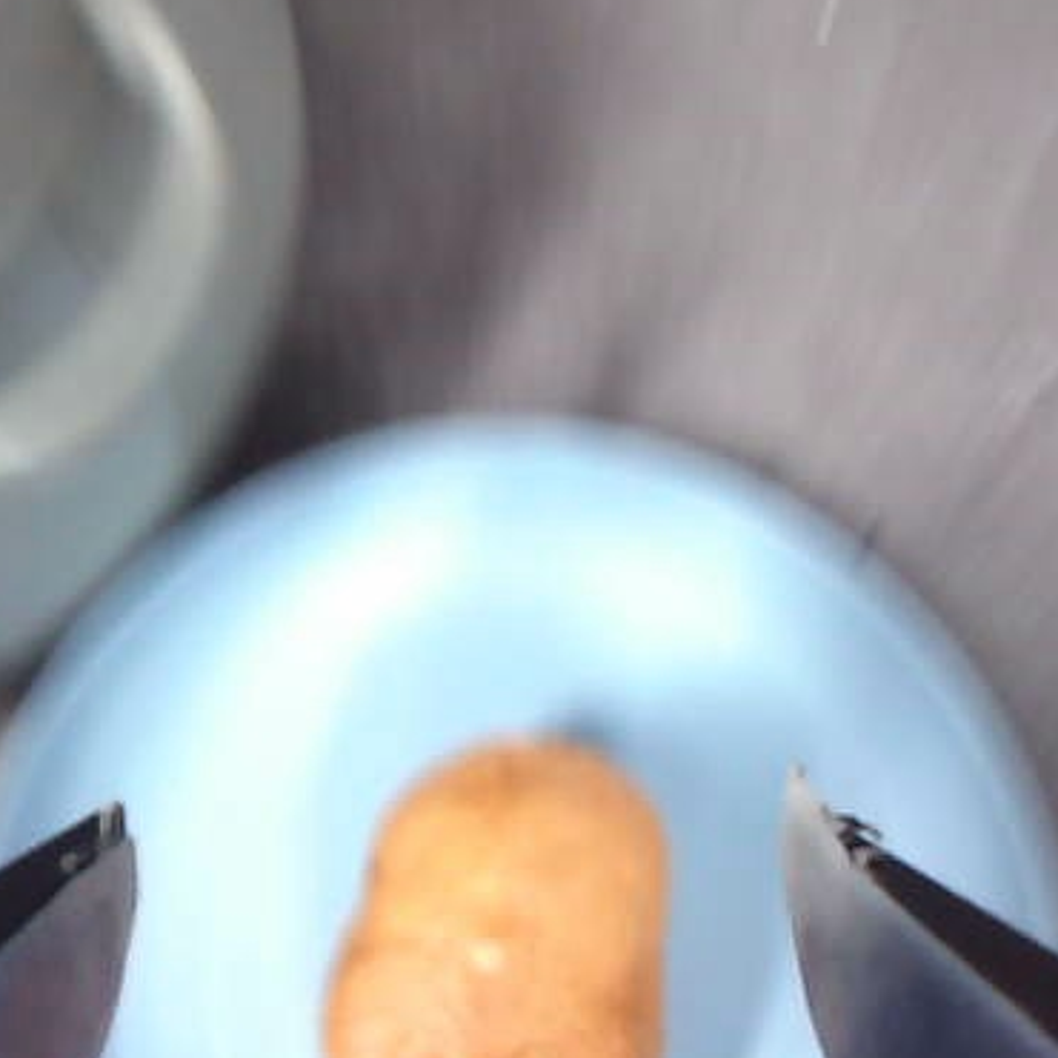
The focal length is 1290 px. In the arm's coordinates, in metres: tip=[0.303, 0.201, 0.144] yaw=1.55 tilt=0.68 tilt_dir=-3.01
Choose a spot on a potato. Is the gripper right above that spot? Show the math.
Potato: at (496, 996)
Spot straight below the gripper: (513, 893)
Error right in the picture ≈ -0.003 m
Error up in the picture ≈ -0.015 m
Picture right, in the arm's axes = (cos(yaw), sin(yaw)) = (cos(1.55), sin(1.55)) = (0.021, 1.000)
Picture up, in the arm's axes = (-sin(yaw), cos(yaw)) = (-1.000, 0.021)
Move = error right × picture right + error up × picture up = -0.003 × (0.021, 1.000) + (-0.015) × (-1.000, 0.021) = (0.015, -0.003) m
Target = tip + move = (0.303, 0.201) + (0.015, -0.003) = (0.318, 0.198) m
Distance to move = √(0.015² + (-0.003)²) = 0.015 m
Lined up (within 0.02 m)? 0.015 < 0.02, so yes
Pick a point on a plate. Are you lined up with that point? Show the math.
Plate: at (416, 593)
Spot straight below the gripper: (513, 893)
Error right in the picture ≈ -0.024 m
Error up in the picture ≈ 0.065 m
Picture right, in the arm's axes = (cos(yaw), sin(yaw)) = (cos(1.55), sin(1.55)) = (0.021, 1.000)
Picture up, in the arm's axes = (-sin(yaw), cos(yaw)) = (-1.000, 0.021)
Move = error right × picture right + error up × picture up = -0.024 × (0.021, 1.000) + 0.065 × (-1.000, 0.021) = (-0.066, -0.023) m
Target = tip + move = (0.303, 0.201) + (-0.066, -0.023) = (0.237, 0.178) m
Distance to move = √((-0.066)² + (-0.023)²) = 0.070 m
Lined up (within 0.02 m)? 0.070 ≥ 0.02, so no
